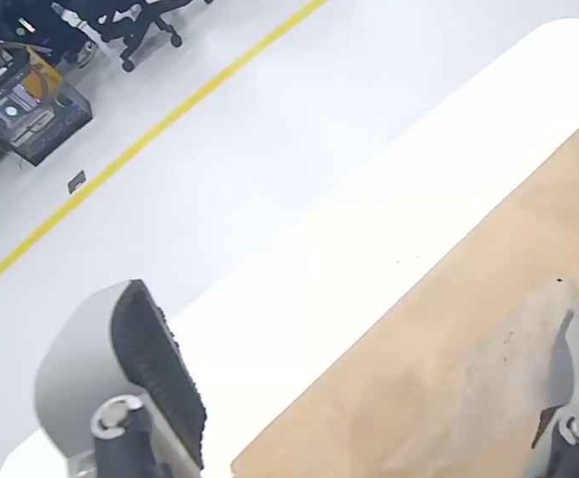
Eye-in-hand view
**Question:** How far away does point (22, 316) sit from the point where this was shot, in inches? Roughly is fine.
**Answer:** The camera is 74 inches from point (22, 316).

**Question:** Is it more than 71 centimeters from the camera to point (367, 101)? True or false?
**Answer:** True.

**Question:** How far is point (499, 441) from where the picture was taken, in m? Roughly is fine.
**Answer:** Point (499, 441) sits about 0.16 meters away.

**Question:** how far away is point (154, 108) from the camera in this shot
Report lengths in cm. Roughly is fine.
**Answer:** Around 229 centimeters.

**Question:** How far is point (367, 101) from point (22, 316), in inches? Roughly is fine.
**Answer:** Best guess: 67 inches.

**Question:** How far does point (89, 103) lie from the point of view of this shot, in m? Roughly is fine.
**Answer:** Looks like 2.68 meters.

